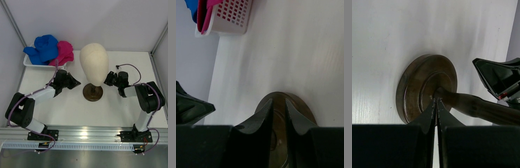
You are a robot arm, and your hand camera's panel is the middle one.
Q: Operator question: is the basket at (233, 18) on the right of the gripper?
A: nope
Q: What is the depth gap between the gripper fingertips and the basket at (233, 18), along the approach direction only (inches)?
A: 11.7 inches
